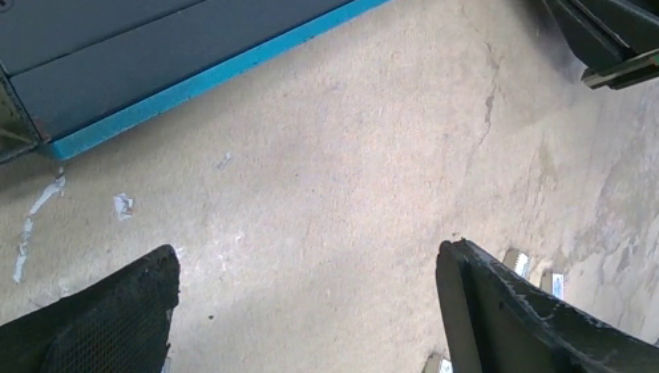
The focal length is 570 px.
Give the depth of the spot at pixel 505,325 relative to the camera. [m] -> 0.108 metres, roughly.
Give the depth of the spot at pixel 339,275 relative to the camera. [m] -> 0.238 metres, roughly.
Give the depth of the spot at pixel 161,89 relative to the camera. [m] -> 0.135 metres, roughly.
